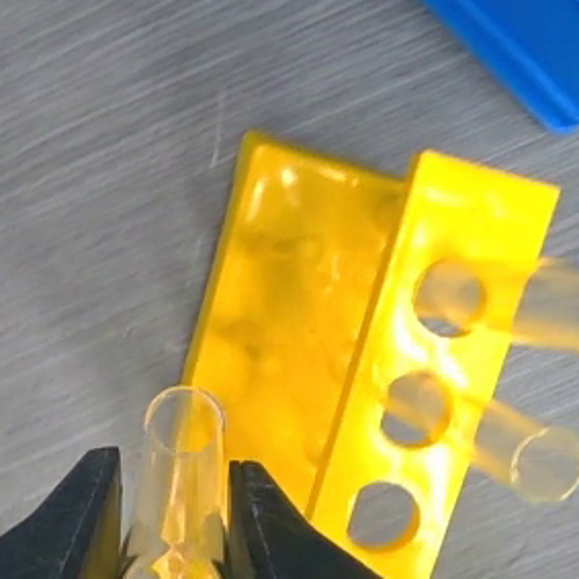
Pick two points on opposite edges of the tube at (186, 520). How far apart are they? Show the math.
True size ~ 1.5 cm
Edges: (131, 520), (221, 520)
Apparent size = 221 - 131 = 90 px
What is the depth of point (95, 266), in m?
0.297
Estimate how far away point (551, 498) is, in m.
0.152
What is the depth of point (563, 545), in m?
0.325
